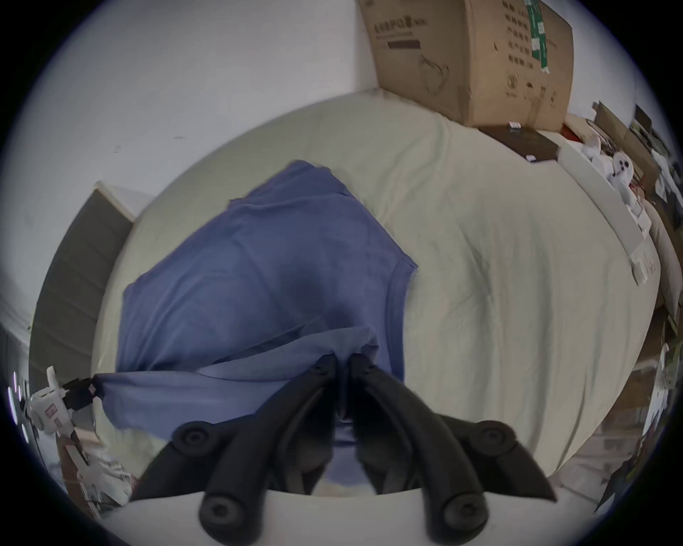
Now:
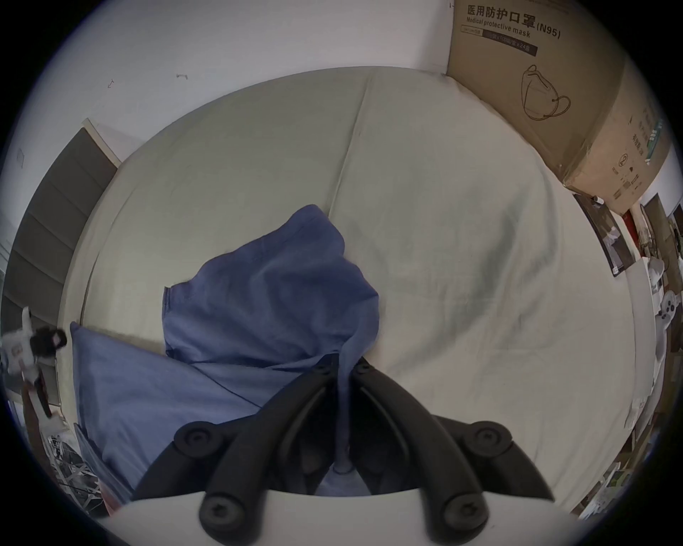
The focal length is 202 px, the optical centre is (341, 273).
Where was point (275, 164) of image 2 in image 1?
[267, 174]
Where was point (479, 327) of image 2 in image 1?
[380, 199]
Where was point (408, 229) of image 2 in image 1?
[336, 177]
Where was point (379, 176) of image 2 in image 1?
[321, 162]
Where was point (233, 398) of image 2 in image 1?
[257, 265]
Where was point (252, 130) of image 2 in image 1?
[248, 163]
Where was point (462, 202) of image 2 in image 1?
[367, 158]
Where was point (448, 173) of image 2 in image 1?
[360, 148]
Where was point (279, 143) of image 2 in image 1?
[267, 165]
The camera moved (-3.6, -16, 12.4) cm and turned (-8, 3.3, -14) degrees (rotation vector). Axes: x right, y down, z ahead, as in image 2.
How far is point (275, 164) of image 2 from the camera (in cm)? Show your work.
Same point in image 1: (267, 174)
Lens distortion: too large to triangulate
Depth by eye ~ 20.7 cm
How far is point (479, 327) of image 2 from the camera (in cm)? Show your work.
Same point in image 1: (380, 199)
Lens distortion: too large to triangulate
Depth by eye ~ 12.3 cm
